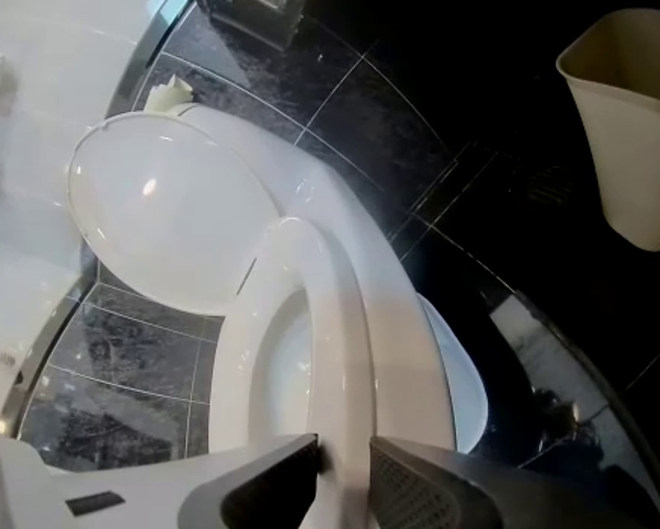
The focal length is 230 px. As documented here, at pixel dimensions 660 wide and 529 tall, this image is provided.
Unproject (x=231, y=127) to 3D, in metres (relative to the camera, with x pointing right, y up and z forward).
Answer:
(-0.164, 0.236, 0.364)

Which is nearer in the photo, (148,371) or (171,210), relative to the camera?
(171,210)

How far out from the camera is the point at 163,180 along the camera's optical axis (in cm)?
35.1

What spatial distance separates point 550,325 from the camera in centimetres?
34.3

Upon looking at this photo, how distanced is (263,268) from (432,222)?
53.5cm

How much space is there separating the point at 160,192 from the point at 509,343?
2.451ft

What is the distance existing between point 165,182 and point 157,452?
1.884ft

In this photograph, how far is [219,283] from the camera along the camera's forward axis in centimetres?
42.6

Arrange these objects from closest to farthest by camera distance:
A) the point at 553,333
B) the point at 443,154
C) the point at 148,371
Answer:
the point at 553,333, the point at 148,371, the point at 443,154

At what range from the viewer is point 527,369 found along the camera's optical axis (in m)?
0.346

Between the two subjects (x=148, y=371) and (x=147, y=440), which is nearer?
(x=147, y=440)

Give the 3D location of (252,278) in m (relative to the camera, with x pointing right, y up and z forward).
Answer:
(-0.125, -0.020, 0.364)

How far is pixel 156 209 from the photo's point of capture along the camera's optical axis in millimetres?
371

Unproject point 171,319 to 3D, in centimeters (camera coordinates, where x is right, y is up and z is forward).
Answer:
(-54.3, -16.2, 68.3)

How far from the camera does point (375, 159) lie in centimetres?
63.2

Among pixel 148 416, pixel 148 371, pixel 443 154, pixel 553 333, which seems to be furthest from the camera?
pixel 443 154

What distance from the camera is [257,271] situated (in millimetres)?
355

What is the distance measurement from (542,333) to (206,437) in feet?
2.769

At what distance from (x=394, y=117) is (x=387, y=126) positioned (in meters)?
0.032

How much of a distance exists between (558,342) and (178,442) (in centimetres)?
89.6

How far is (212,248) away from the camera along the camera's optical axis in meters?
0.403

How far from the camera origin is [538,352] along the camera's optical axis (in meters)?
0.343

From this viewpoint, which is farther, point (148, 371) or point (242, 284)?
point (148, 371)
